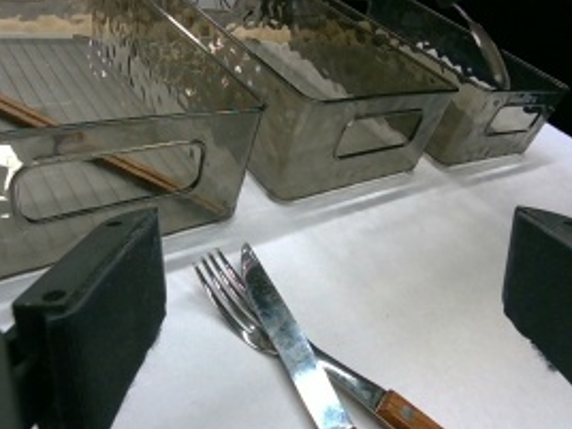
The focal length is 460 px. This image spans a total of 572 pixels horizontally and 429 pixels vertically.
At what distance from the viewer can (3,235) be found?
19.2 centimetres

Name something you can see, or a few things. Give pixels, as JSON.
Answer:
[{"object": "spoon-like bowl", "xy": [487, 48]}]

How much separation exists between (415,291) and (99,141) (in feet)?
0.625

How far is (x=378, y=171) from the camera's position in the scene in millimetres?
352

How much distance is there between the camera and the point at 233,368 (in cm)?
20.5

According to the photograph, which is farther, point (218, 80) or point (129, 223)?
point (218, 80)

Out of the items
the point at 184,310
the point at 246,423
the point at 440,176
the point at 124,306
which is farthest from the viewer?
the point at 440,176

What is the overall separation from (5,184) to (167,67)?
0.517 feet

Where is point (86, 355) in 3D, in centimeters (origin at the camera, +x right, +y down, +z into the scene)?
(-2.8, 2.0, 6.6)

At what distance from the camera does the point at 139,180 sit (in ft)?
0.911

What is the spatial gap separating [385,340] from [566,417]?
0.099 metres

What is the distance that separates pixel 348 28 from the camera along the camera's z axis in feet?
1.409

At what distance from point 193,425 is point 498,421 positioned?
0.470 feet

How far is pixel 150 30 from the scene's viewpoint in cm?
31.4

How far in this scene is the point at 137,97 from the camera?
35.5 cm

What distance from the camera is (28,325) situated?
64 mm

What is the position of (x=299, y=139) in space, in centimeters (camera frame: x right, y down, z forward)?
(0.8, -4.4, 27.2)

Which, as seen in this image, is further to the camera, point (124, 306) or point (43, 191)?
point (43, 191)
